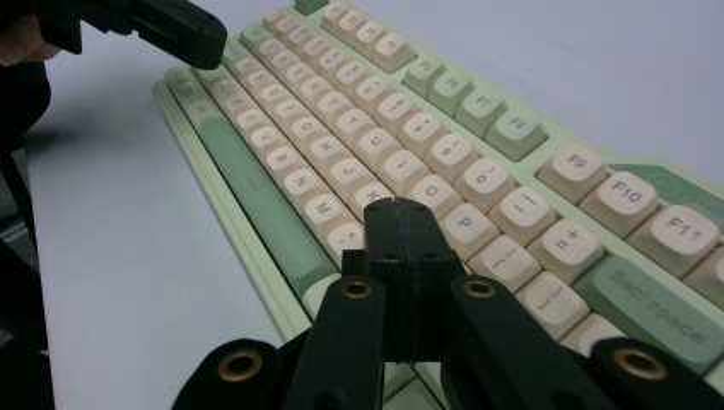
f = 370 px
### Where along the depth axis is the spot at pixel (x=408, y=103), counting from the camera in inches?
6.8 in

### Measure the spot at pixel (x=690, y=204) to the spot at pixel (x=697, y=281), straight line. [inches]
1.2 in

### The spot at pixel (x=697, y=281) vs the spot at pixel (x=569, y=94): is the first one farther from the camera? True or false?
False

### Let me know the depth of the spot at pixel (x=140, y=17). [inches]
6.9 in

